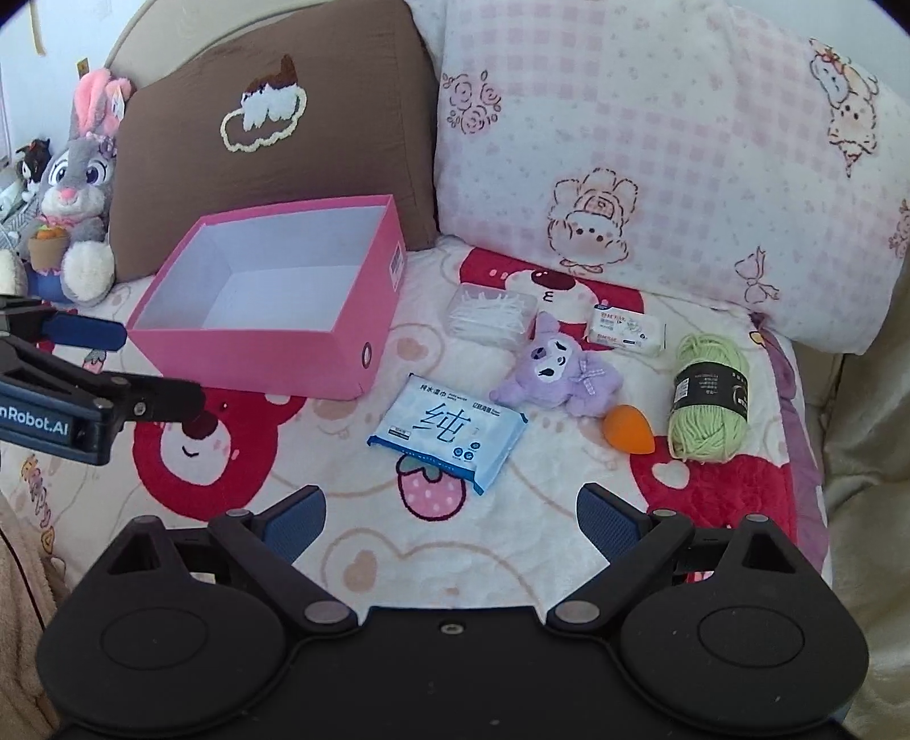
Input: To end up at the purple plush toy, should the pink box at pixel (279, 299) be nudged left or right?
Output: Right.
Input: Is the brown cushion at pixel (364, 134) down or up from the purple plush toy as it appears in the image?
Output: Up.
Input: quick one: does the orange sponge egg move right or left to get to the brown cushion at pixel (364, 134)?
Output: Left.
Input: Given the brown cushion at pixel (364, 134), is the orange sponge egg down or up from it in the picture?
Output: Down.
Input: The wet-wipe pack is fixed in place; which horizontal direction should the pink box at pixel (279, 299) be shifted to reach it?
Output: Right.
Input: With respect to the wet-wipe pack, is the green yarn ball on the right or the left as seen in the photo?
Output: Right.
